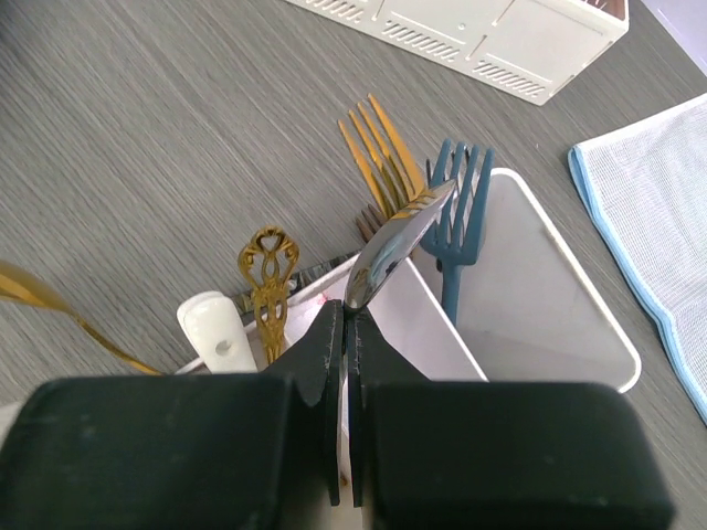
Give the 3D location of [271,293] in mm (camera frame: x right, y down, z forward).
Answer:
(-29, 10, 150)

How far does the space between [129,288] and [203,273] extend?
0.040 meters

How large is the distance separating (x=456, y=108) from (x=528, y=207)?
20.5 cm

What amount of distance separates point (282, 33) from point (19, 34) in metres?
0.159

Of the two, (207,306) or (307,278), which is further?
(307,278)

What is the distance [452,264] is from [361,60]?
22.5cm

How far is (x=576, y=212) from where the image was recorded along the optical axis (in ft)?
1.151

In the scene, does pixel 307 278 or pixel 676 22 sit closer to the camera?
pixel 307 278

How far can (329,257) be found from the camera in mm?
276

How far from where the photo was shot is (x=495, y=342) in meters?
0.223

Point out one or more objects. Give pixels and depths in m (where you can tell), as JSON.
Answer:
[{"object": "gold fork", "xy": [379, 154]}, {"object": "slim silver utensil", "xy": [388, 246], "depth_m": 0.127}, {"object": "white ceramic spoon", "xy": [219, 334], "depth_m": 0.150}, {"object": "white divided container", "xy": [576, 331], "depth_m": 0.174}, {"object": "blue fork", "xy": [457, 252], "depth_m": 0.158}, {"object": "gold ornate handle", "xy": [270, 278], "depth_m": 0.147}]

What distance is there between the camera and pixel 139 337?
23.1cm

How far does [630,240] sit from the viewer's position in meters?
0.355

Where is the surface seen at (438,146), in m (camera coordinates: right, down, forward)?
(0.062, -0.089, 0.326)

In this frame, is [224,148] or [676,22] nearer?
[224,148]

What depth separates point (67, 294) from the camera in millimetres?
226

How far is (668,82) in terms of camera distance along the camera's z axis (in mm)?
439

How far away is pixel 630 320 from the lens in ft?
1.108
